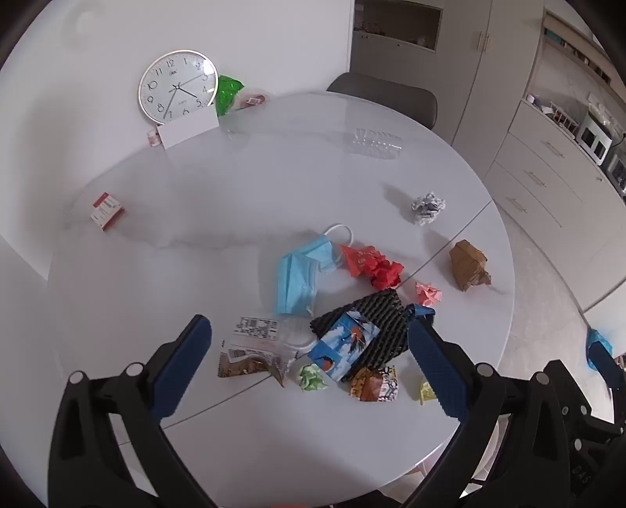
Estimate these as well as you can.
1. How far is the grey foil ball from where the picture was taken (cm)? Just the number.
40.6
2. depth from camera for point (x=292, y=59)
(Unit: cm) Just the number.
67.6
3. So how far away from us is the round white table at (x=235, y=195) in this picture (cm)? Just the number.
46.7
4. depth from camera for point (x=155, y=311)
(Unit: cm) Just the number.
32.8
